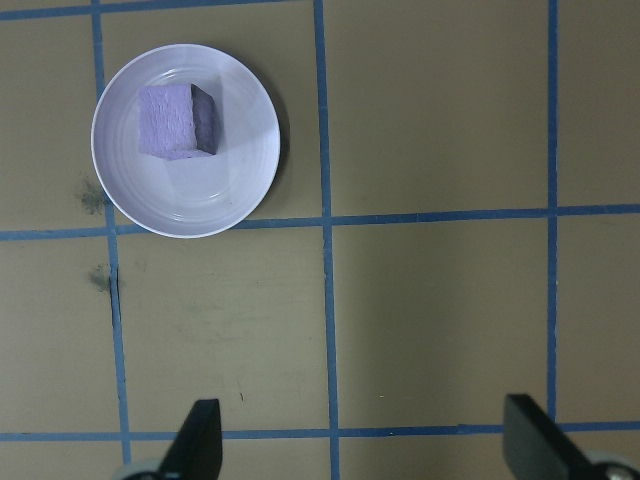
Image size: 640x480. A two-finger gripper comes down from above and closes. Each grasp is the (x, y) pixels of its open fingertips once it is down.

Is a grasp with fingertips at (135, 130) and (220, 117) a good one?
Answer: Yes

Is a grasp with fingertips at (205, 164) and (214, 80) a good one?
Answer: Yes

